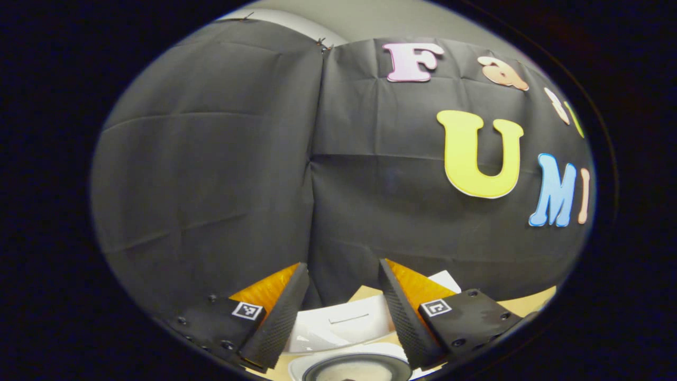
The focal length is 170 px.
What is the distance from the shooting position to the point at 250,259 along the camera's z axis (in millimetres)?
547

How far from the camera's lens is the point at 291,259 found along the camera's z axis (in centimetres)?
68.5

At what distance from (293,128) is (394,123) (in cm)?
39.8

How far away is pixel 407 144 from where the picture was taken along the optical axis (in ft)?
1.79

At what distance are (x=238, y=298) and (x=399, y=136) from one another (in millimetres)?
642

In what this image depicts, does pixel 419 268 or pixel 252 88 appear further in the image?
pixel 419 268

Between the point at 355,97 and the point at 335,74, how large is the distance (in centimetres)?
21.7

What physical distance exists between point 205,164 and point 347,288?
2.925ft

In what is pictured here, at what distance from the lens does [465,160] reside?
44.8 centimetres

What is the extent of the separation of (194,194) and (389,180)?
671mm

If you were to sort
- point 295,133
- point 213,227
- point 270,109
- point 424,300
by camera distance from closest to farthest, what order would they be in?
1. point 424,300
2. point 213,227
3. point 270,109
4. point 295,133

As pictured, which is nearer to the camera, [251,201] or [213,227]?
[213,227]

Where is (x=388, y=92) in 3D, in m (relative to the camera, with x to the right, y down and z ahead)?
(0.200, -0.467, 0.547)

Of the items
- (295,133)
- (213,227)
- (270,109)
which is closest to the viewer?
(213,227)

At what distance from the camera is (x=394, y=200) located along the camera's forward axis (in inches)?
23.39

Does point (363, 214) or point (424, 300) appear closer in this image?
point (424, 300)

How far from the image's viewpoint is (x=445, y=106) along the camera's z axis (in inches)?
17.77

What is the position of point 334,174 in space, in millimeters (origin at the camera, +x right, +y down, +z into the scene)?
(-19, -93, 696)

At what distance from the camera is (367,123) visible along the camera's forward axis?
23.86 inches

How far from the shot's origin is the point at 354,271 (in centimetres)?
72.1

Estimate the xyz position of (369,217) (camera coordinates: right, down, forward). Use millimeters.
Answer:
(119, 103, 648)

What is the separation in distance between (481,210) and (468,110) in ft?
1.37

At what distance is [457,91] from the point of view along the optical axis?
0.41 meters
